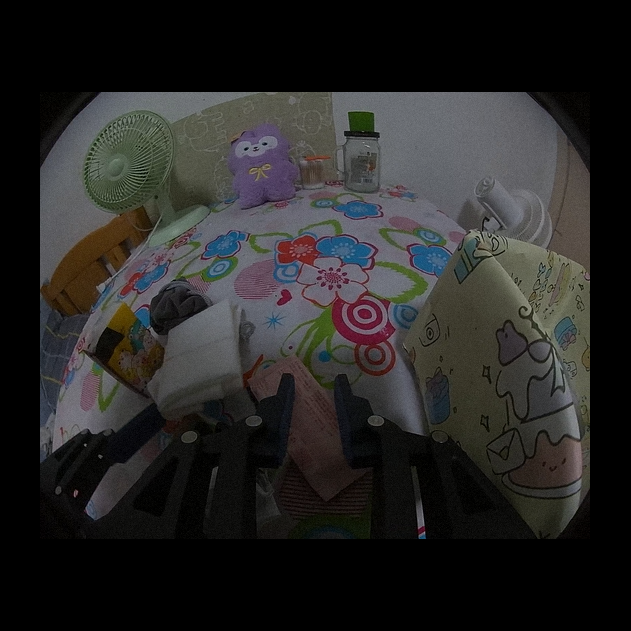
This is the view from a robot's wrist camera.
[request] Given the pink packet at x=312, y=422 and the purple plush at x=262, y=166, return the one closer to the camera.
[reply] The pink packet is the nearer one.
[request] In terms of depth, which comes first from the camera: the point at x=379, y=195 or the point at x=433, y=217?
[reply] Looks like the point at x=433, y=217.
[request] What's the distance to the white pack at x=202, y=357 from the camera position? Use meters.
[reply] Roughly 0.119 meters from the viewpoint.
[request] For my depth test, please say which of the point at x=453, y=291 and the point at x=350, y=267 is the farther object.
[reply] The more distant is the point at x=350, y=267.
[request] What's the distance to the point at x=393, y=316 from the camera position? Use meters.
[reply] It's about 0.166 meters away.
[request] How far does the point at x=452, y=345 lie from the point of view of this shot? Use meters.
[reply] Roughly 0.079 meters from the viewpoint.
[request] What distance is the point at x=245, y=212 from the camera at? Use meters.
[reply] It's 0.357 meters away.
